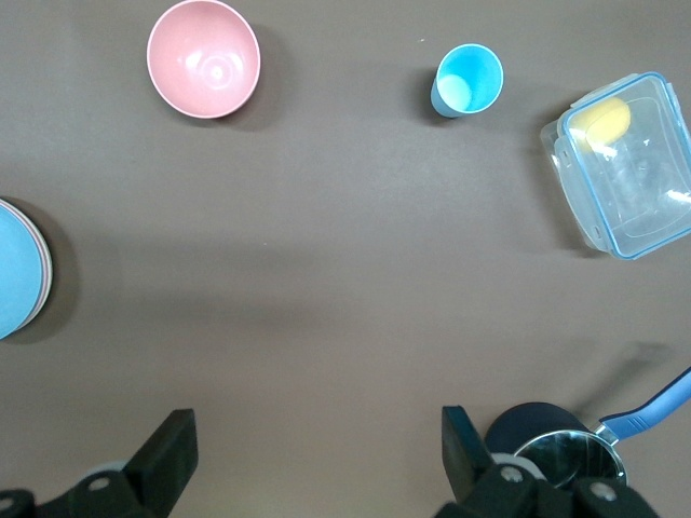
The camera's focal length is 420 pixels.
Operator: What's the depth to the spot at (380,275)? A rough figure will do. Don't use digits.
Robot: Fifty-eight centimetres
Operator: What's the depth to the spot at (158,219)? A rough figure will do. Don't use digits.
Robot: Fifty-seven centimetres
Operator: What's the depth to the spot at (565,169)? A rough figure will do. Don't use digits.
Robot: Fifty-four centimetres
Operator: What's the depth to the spot at (226,286)? A rough figure will do. Don't use digits.
Robot: Fifty-eight centimetres
Operator: What's the depth to the spot at (116,357)? A rough figure will do. Don't use digits.
Robot: Fifty-nine centimetres
